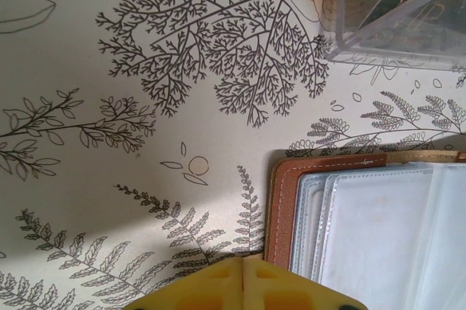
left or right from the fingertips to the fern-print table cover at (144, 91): left
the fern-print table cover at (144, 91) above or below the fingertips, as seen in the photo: above
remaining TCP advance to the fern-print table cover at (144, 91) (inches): 1.1
